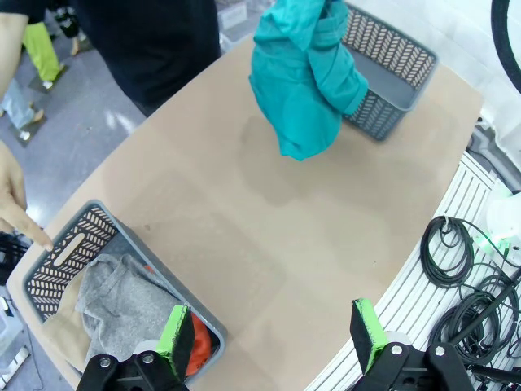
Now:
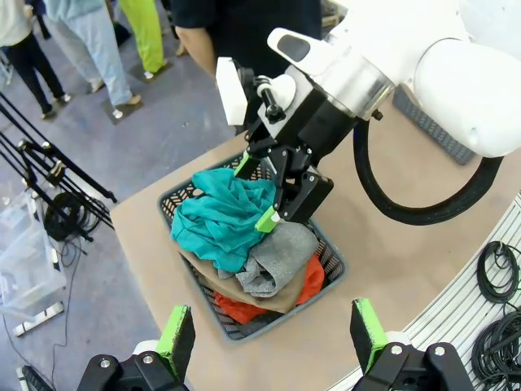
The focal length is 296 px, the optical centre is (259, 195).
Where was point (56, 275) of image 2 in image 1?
[11, 322]
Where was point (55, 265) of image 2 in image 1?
[7, 312]
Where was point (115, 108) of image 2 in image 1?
[21, 131]
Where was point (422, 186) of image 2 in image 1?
[329, 182]
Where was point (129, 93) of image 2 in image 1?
[31, 111]
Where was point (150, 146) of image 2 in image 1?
[60, 162]
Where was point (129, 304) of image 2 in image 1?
hidden
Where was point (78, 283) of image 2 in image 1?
hidden
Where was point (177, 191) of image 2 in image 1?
[35, 272]
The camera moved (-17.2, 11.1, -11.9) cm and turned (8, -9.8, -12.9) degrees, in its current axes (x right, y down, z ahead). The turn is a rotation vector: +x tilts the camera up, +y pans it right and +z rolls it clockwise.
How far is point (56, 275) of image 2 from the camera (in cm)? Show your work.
In image 1: (11, 322)
Lens distortion: too large to triangulate
Depth by eye ≈ 137.7 cm
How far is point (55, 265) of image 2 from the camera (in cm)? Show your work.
In image 1: (7, 312)
Lens distortion: too large to triangulate
Depth by eye ≈ 142.4 cm
